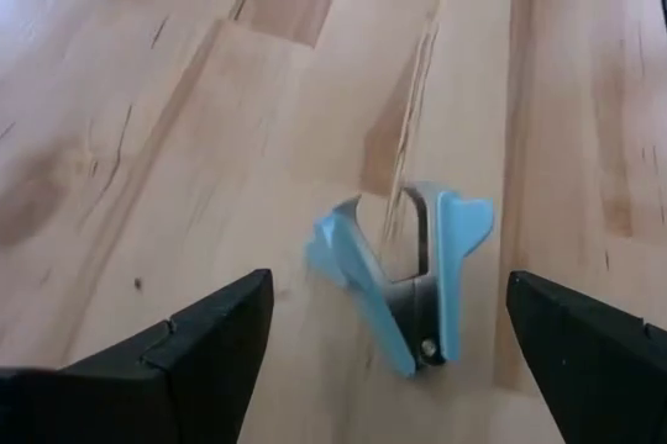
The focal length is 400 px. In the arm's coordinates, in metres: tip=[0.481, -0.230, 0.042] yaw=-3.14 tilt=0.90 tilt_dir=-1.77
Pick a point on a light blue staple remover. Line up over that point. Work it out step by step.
Light blue staple remover: at (410, 307)
Spot straight below the gripper: (386, 301)
Gap right in the picture ≈ 0.007 m
Gap up in the picture ≈ -0.001 m
Picture right, in the arm's axes = (cos(yaw), sin(yaw)) = (cos(-3.14), sin(-3.14)) = (-1.000, -0.002)
Picture up, in the arm's axes = (-sin(yaw), cos(yaw)) = (0.002, -1.000)
Move = gap right · picture right + gap up · picture up = 0.007 · (-1.000, -0.002) + (-0.001) · (0.002, -1.000) = (-0.007, 0.001) m
Target = tip + move = (0.481, -0.230) + (-0.007, 0.001) = (0.474, -0.229) m
Distance to move = √((-0.007)² + 0.001²) = 0.007 m
Lined up already (within 0.02 m)? 0.007 < 0.02, so yes
